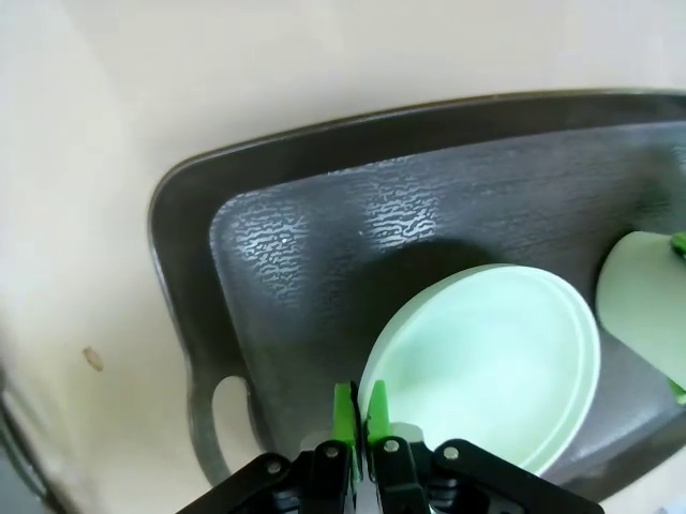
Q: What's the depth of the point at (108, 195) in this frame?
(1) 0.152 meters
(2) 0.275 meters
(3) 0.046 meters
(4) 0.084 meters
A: (1)
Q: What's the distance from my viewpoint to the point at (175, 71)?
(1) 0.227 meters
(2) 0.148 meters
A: (2)
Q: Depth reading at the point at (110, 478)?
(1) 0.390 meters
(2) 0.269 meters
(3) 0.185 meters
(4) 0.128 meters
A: (3)
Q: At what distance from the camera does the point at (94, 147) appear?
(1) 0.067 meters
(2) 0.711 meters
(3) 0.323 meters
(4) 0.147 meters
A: (4)
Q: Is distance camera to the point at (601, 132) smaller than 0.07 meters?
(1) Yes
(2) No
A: (2)
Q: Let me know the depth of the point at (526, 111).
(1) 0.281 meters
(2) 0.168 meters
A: (2)
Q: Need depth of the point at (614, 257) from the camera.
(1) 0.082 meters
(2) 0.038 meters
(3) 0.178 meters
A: (3)
